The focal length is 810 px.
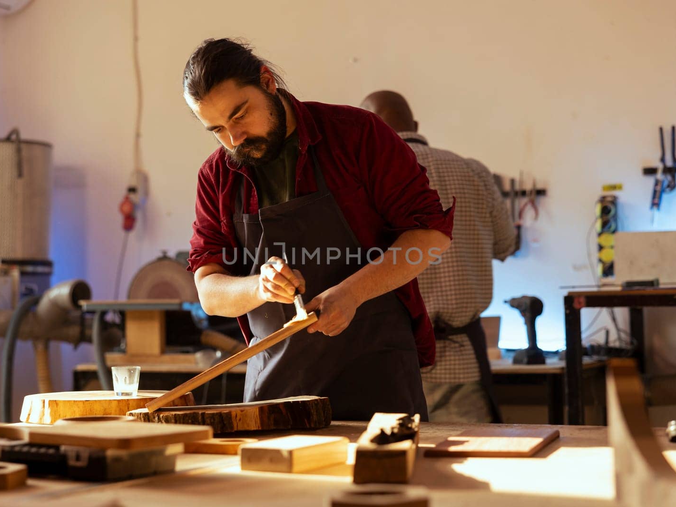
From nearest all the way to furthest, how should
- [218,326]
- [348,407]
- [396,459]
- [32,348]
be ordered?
[396,459]
[348,407]
[218,326]
[32,348]

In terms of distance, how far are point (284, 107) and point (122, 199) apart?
138 inches

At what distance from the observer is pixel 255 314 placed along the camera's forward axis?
195 cm

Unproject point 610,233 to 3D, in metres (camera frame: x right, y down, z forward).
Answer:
(1.43, -0.11, 4.26)

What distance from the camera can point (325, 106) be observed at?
6.63 ft

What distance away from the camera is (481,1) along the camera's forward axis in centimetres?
457

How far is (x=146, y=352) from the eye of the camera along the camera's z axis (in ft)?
13.4

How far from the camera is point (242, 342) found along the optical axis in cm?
429

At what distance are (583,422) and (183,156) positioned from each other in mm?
3006

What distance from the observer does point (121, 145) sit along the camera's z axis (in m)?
5.28

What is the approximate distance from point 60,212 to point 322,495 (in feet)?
16.0

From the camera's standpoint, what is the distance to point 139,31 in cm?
529

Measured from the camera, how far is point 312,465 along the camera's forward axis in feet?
3.64

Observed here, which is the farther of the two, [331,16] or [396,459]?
[331,16]

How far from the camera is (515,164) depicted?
14.7ft

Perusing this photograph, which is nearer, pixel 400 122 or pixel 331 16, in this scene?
pixel 400 122

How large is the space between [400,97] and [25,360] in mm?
3145

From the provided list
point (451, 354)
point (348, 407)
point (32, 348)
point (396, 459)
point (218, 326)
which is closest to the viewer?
point (396, 459)

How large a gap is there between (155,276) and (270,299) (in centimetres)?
278

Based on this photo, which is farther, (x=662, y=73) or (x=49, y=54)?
(x=49, y=54)

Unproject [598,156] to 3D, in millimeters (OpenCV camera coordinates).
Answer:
(1394, -519, 4350)

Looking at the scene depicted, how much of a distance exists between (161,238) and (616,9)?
2.99m

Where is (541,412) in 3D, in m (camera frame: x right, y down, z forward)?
(0.92, 0.72, 3.69)
